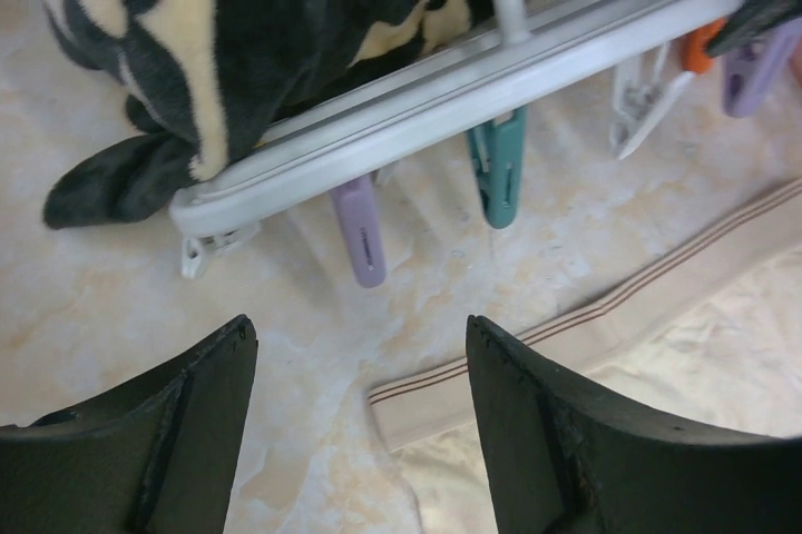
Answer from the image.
If the dangling purple clip located at (753, 63) were moved halfway toward the teal clip located at (498, 139), would it then be right of the teal clip located at (498, 139) in the camera's view?
yes
Splitting the picture with one vertical line so the teal clip located at (498, 139) and the dangling purple clip located at (753, 63) land on different sides, which side gets the dangling purple clip located at (753, 63): right or left?
right
